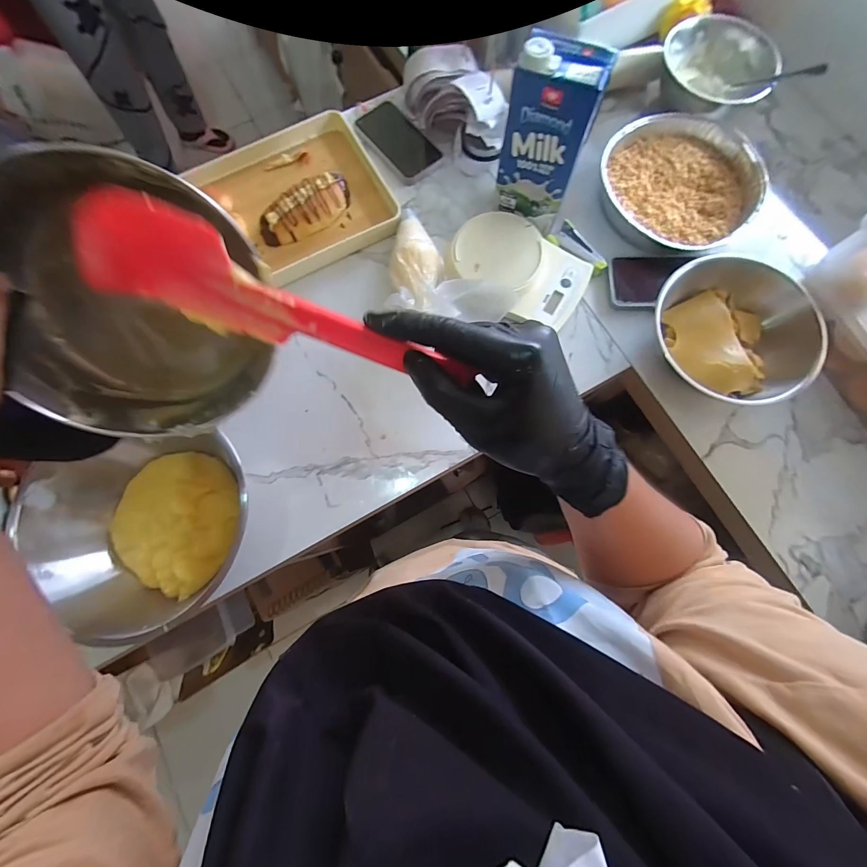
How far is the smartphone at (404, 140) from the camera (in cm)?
58.4
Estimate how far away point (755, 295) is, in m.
0.430
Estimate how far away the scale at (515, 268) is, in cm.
51.5
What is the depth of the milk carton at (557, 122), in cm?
45.9
